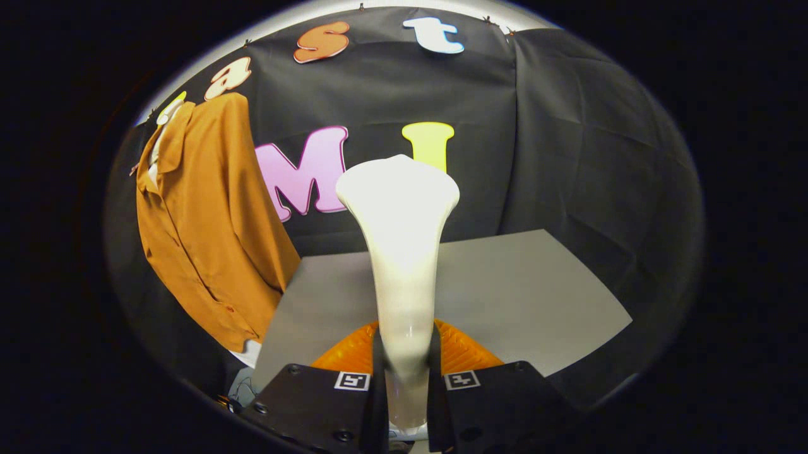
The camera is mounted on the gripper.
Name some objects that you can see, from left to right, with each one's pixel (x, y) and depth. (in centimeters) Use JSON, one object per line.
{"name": "purple letter M", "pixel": [322, 162], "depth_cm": 55.5}
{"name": "yellow letter", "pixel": [428, 140], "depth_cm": 57.1}

